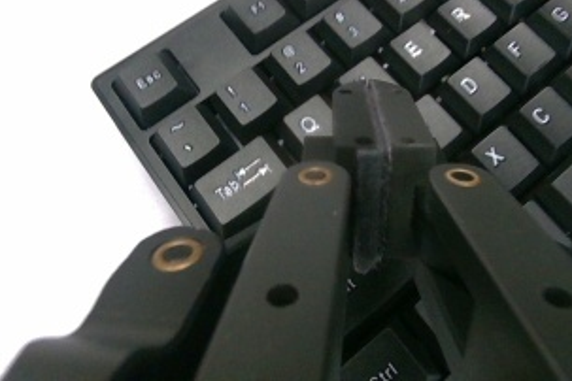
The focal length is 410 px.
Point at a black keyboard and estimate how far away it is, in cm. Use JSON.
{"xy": [554, 34], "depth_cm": 12.0}
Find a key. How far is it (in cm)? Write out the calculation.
Pixel: (233, 189)
Edges: (203, 216), (280, 161)
Size in pixels = √((280 - 203)² + (216 - 161)²) = 95 px
Physical size ≈ 2.4 cm
Distance from the camera = focal length · physical size / size in pixels = 410 · 2.4 / 95 = 10.4 cm
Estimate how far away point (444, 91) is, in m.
0.12
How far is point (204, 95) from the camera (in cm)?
11.5
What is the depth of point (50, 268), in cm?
11.7
